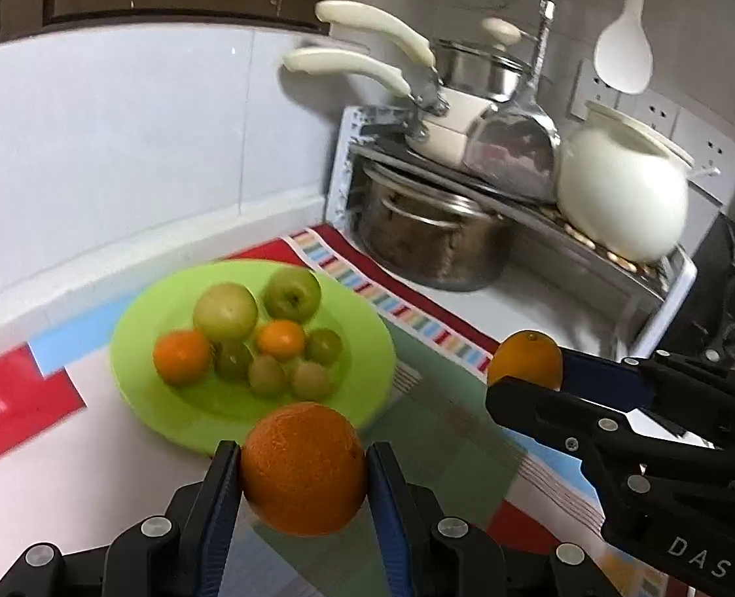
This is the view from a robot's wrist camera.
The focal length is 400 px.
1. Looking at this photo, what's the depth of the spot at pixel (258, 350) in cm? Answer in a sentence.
Its depth is about 28.6 cm.
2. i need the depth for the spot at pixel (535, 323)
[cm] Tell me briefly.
Around 45.4 cm.
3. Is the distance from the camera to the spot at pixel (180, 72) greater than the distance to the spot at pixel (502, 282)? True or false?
false
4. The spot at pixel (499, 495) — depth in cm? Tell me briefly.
24.8 cm from the camera.
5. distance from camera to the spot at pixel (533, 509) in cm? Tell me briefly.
Estimated at 24.3 cm.
